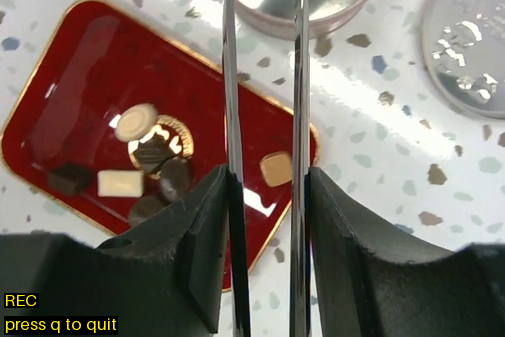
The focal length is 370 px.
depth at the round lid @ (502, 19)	30.2 cm
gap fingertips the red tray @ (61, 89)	25.4 cm
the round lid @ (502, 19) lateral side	right
